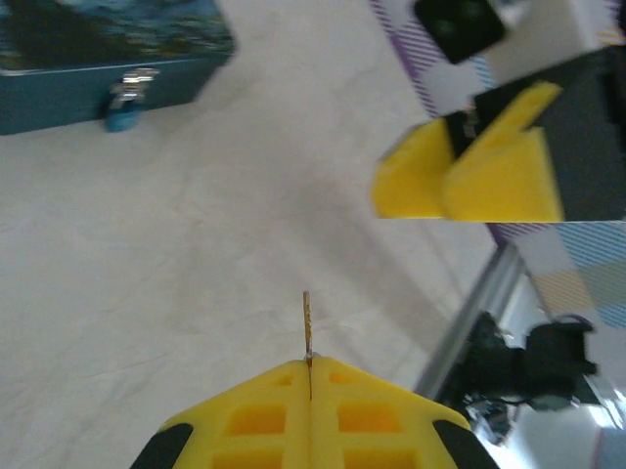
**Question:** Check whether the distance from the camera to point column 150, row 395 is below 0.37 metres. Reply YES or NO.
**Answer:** YES

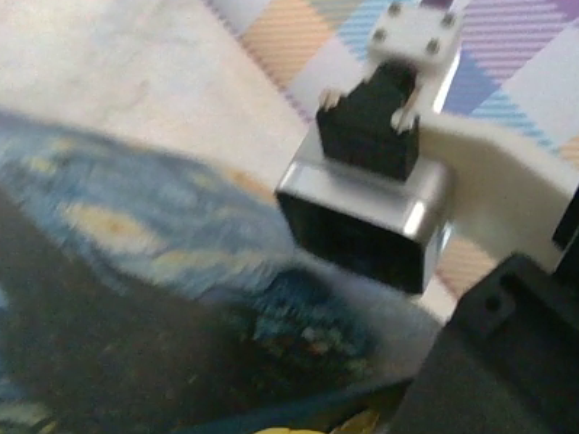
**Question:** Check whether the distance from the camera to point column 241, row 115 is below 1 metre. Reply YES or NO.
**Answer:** YES

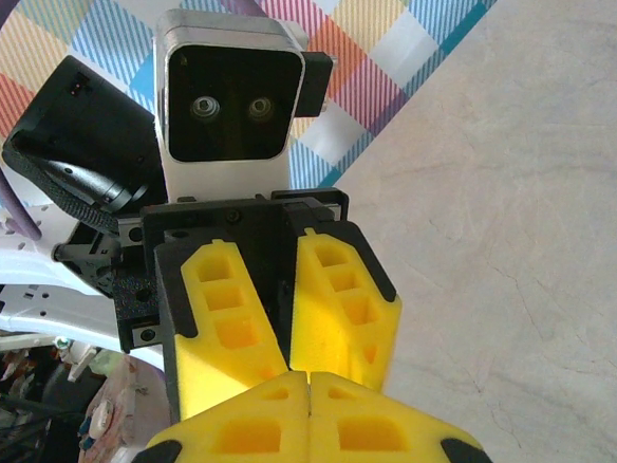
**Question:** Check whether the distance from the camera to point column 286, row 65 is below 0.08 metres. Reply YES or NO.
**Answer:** NO

